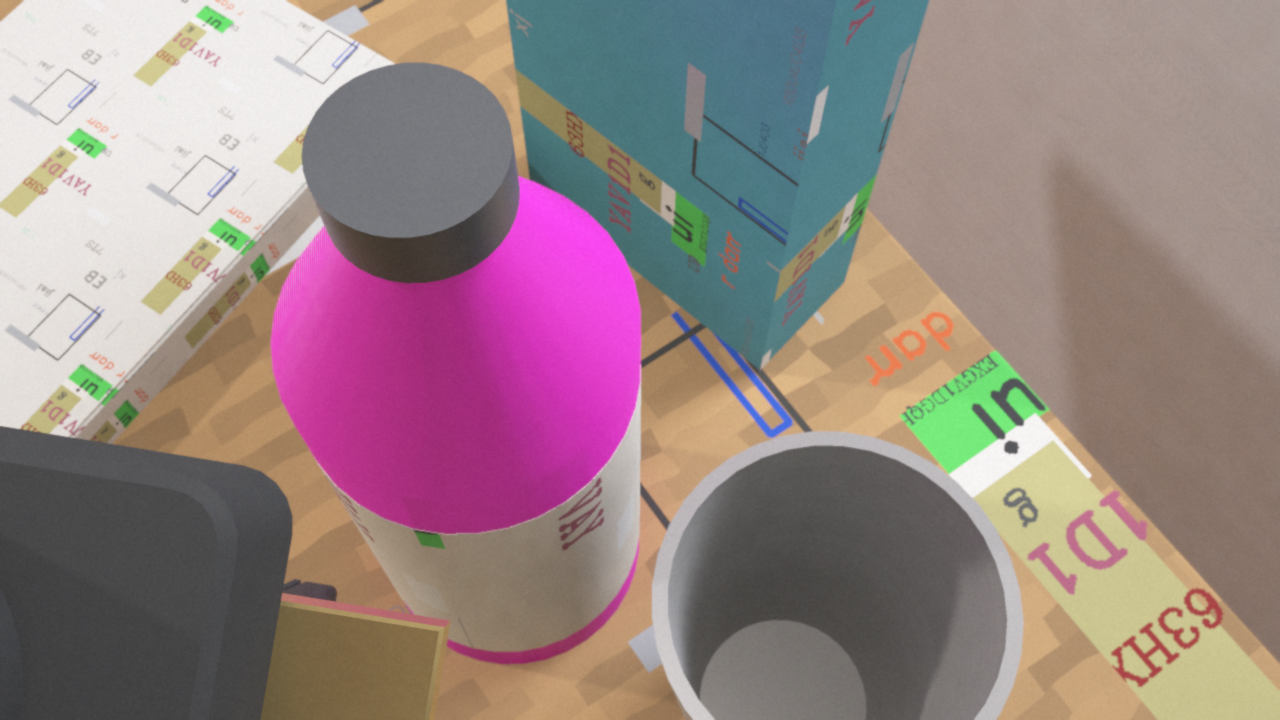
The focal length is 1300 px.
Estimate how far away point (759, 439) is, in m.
0.365
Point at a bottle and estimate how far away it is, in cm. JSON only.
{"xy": [465, 366], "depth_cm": 20.6}
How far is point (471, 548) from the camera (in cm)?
24.6
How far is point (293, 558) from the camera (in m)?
0.350
